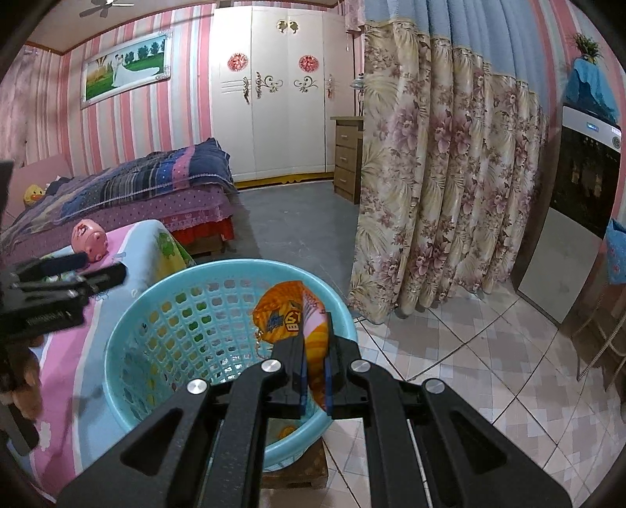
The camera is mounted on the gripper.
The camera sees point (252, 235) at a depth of 1492 millimetres.
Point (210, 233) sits 1147 millimetres from the camera.
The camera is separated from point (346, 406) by 65 millimetres.
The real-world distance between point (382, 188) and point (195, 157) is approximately 1039 millimetres.
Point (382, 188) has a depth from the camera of 573 millimetres.
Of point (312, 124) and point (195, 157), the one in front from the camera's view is point (195, 157).
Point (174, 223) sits 1031 millimetres from the camera.
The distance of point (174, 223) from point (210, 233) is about 199 millimetres.
